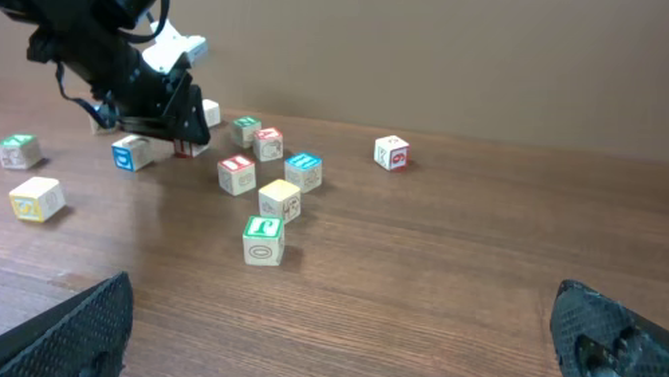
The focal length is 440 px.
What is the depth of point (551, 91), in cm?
56.3
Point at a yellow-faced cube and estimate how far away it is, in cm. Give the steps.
Position in the image: (280, 193)
Opposite edges: (259, 201), (299, 201)
Span in pixels = 299 - 259 = 40 px
Real span ≈ 3.8 cm
Distance from the camera = focal length · real span / span in pixels = 440 · 3.8 / 40 = 41.8 cm
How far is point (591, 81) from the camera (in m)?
0.546
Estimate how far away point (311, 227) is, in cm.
41.7
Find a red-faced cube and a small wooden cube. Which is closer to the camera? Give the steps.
Red-faced cube: at (390, 146), depth ≈ 51.8 cm
Small wooden cube: at (35, 196), depth ≈ 40.0 cm
Comparison: 40.0 < 51.8
Closer: small wooden cube
